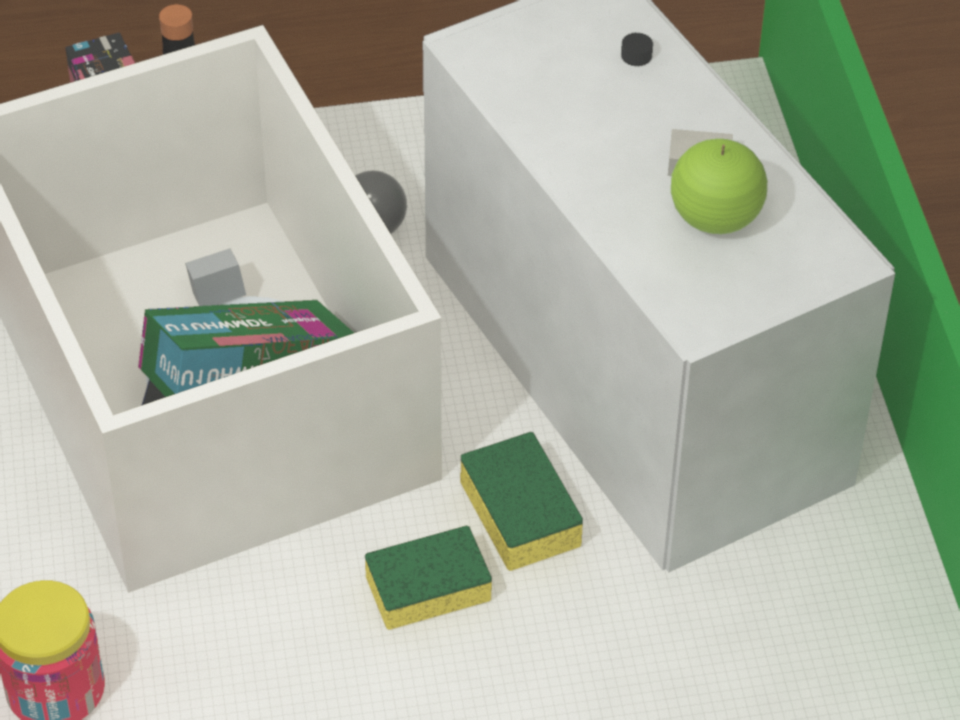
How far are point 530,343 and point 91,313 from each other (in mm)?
430

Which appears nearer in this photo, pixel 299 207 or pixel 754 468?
pixel 754 468

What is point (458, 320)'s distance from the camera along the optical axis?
249.7cm

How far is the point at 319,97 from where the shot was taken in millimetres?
3856

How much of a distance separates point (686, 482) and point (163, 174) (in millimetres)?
622

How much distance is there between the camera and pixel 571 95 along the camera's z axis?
2293mm

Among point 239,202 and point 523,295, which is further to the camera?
point 239,202

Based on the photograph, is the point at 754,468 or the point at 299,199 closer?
the point at 754,468

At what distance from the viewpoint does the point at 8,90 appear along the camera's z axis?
3861 millimetres

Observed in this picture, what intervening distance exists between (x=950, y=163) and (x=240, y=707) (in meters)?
1.886

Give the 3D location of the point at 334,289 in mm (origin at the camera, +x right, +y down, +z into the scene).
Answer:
(-136, -66, 2454)

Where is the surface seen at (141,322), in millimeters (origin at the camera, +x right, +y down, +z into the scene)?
(-321, -36, 2488)

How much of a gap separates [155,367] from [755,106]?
72.6cm

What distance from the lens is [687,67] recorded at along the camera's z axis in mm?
2317

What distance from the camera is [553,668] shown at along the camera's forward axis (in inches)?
88.13

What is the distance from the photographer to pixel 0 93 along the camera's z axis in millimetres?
3857

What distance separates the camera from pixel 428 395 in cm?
227.3
